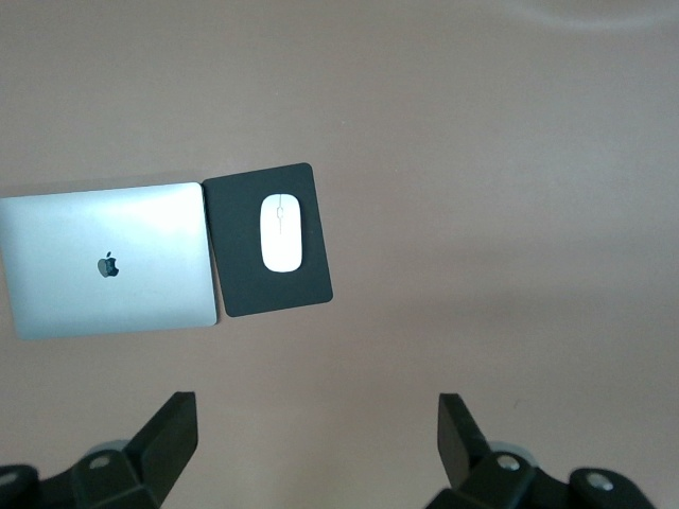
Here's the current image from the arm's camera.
Please determine how far apart the spot at <622, 152> and the spot at <227, 493> are. (in cm) Digits only.
80.3

Would the spot at <289, 45> be more than 30 cm from the camera in this shot? Write 1 for yes and 0 for no.
1

The spot at <301, 396> — depth, in cm? Digits only.
63.7

Tell me the distance from the viewpoint to the spot at <622, 152>. (in cm) Digits only.
60.2

Let me know whether the spot at <195, 391> is farther from the camera than 30 cm. Write 1 for yes and 0 for no.
1

